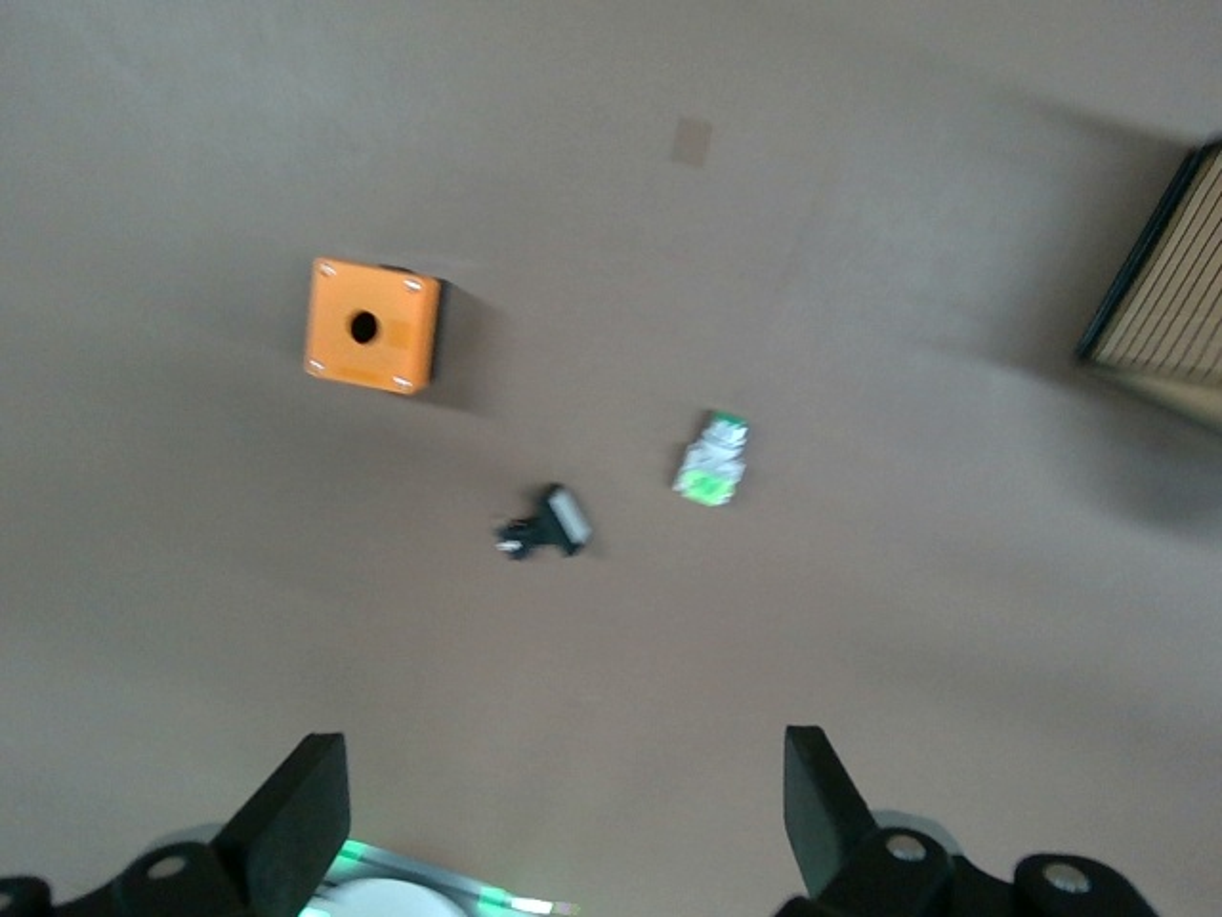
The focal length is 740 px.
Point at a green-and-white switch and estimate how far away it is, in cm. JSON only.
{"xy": [711, 461], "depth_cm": 52.9}
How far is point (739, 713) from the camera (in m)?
0.607
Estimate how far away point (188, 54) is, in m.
0.503
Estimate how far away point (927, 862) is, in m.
0.101
